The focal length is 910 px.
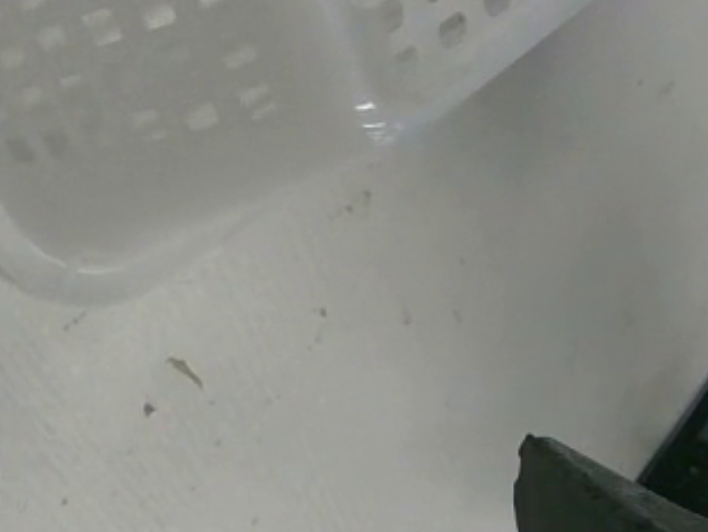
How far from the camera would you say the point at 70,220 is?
231 millimetres

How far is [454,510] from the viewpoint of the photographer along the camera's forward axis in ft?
1.20

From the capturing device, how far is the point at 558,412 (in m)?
0.41

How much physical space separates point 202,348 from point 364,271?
0.07 m

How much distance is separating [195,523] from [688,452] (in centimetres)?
32.1

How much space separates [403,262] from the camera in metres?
0.33

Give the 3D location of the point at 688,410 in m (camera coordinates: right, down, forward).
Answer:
(0.180, 0.079, 0.510)

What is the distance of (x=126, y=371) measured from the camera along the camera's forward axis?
24.8 centimetres

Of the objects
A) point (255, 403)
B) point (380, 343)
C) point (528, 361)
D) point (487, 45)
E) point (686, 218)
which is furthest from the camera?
point (686, 218)

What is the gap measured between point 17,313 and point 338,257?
0.378ft

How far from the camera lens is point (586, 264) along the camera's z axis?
0.42m

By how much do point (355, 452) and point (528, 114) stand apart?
0.15m

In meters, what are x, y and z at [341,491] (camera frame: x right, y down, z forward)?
(-0.005, 0.080, 0.317)

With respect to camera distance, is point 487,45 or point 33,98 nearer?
point 487,45

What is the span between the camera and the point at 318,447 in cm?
30.6

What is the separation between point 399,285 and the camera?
1.075 ft

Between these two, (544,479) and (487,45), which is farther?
(487,45)

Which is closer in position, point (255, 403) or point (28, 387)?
point (28, 387)

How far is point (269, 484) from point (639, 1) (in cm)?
27.3

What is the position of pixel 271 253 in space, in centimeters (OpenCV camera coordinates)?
(-2.6, -0.4, 28.3)

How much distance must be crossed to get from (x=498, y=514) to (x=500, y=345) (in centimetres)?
7.5

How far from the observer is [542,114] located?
0.38 m

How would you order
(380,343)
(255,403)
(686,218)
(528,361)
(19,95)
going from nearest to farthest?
(19,95) < (255,403) < (380,343) < (528,361) < (686,218)
